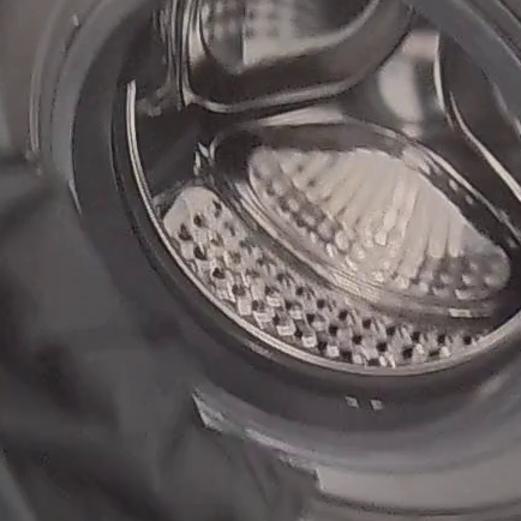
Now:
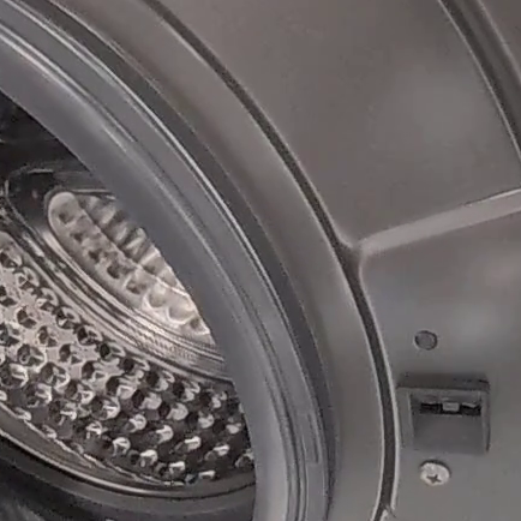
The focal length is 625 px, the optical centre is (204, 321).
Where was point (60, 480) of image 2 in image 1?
[309, 365]
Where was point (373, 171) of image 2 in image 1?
out of view
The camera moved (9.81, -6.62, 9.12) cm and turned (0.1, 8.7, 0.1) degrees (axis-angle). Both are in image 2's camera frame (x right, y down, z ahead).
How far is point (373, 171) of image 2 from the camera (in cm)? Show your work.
Match in image 1: out of view, so can't triangulate
Depth by eye ≈ 12.1 cm
